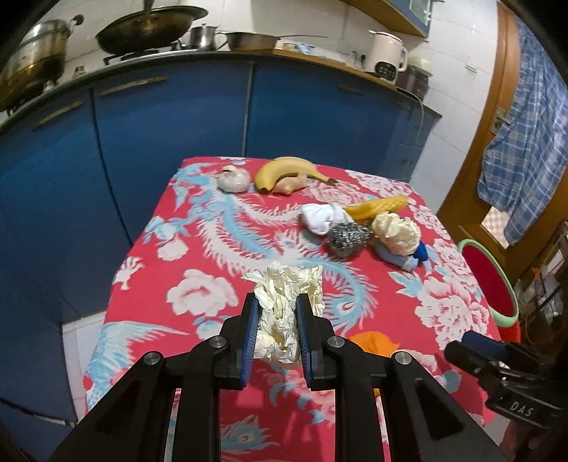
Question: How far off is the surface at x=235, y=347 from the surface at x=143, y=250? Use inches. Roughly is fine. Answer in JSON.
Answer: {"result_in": 9}

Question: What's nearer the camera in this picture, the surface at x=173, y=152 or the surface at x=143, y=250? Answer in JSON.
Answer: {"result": "surface at x=143, y=250"}

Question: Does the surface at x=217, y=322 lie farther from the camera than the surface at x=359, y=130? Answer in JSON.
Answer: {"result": false}

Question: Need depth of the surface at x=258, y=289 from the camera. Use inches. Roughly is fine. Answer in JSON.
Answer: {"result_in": 5}

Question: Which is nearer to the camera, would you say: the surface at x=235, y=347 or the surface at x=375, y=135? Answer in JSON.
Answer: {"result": "surface at x=235, y=347"}

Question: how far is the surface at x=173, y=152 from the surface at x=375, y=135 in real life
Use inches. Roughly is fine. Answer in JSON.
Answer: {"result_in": 32}

